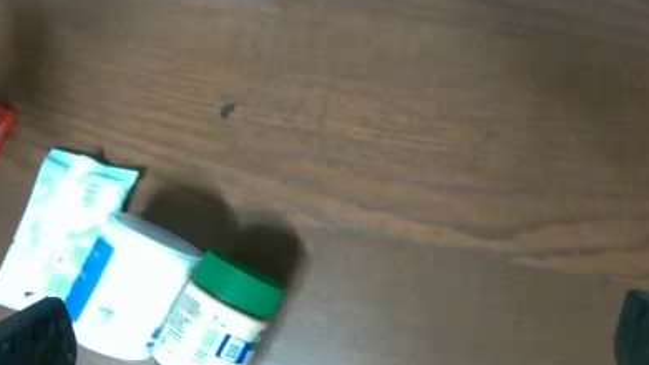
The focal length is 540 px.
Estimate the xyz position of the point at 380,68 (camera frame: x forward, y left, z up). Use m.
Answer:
(0.461, -0.049, 0.099)

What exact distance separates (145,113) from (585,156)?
0.375 m

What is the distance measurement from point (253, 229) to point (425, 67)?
0.201 meters

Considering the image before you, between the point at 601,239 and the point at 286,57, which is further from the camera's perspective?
the point at 286,57

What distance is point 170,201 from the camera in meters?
0.462

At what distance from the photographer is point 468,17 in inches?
18.14

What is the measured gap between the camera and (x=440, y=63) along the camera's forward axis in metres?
0.457

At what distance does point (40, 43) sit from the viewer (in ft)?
1.647

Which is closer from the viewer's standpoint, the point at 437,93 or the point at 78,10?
the point at 437,93

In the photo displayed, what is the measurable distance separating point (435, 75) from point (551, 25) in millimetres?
110

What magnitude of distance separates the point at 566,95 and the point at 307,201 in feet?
0.764

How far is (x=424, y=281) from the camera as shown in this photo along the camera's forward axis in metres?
0.428

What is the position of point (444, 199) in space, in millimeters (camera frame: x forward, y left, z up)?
(436, -97, -14)

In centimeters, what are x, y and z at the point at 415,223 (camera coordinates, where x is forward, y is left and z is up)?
(43.6, -7.4, -3.2)

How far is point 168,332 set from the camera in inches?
15.07

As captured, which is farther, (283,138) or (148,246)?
(283,138)

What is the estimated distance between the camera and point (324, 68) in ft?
1.532

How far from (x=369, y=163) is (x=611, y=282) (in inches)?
8.19

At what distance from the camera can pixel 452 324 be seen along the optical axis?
1.377 ft

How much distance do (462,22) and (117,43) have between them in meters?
0.314

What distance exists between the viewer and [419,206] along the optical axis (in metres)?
0.438

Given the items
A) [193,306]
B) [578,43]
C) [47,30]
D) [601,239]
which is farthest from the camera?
[47,30]

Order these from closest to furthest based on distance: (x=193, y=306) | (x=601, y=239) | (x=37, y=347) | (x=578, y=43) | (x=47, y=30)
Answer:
(x=37, y=347) → (x=193, y=306) → (x=601, y=239) → (x=578, y=43) → (x=47, y=30)
